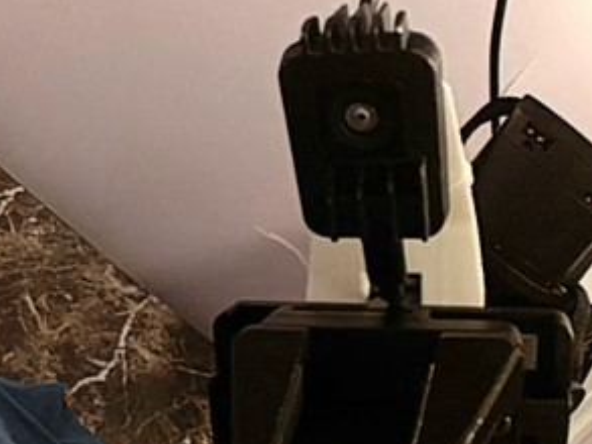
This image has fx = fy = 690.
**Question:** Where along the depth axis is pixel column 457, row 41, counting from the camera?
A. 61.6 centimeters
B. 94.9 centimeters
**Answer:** A

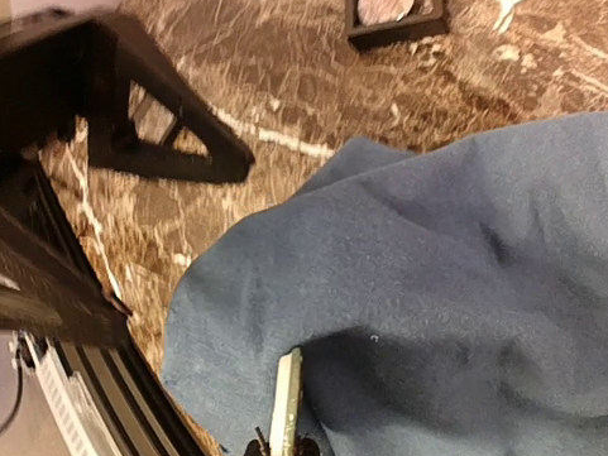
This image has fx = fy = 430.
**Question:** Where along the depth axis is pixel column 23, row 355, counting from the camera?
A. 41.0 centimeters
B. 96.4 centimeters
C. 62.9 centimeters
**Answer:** A

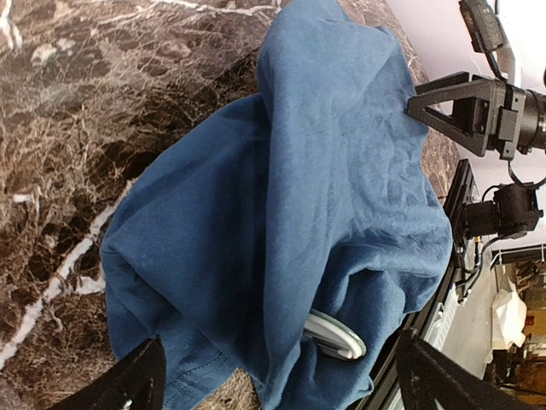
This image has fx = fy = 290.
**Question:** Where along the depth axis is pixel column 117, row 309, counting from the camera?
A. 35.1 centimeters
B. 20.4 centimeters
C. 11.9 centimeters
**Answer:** C

